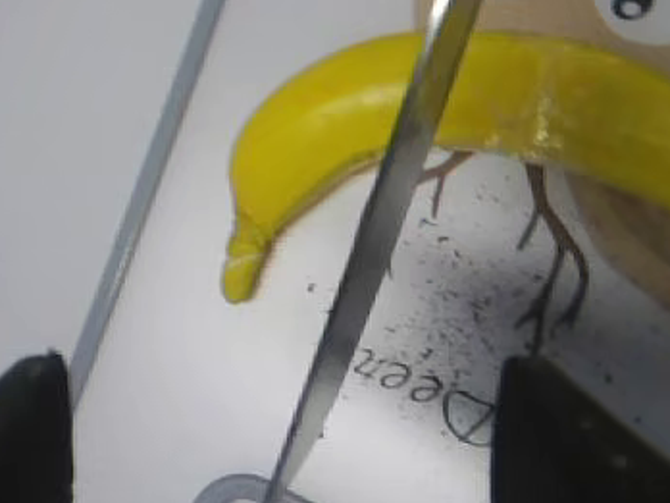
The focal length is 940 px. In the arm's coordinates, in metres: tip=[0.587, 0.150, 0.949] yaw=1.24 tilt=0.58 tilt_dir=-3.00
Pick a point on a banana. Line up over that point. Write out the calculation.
Banana: at (570, 105)
Where the gripper would land: (434, 373)
Gap right in the image ≈ 0.041 m
Gap up in the image ≈ 0.072 m
Image right, in the arm's axes = (cos(yaw), sin(yaw)) = (cos(1.24), sin(1.24)) = (0.325, 0.946)
Image up, in the arm's axes = (-sin(yaw), cos(yaw)) = (-0.946, 0.325)
Move = gap right × image right + gap up × image up = 0.041 × (0.325, 0.946) + 0.072 × (-0.946, 0.325) = (-0.055, 0.062) m
Target = tip + move = (0.587, 0.150) + (-0.055, 0.062) = (0.532, 0.212) m
Distance to move = √((-0.055)² + 0.062²) = 0.083 m
Lined up before moving (within 0.02 m)? 0.083 ≥ 0.02, so no
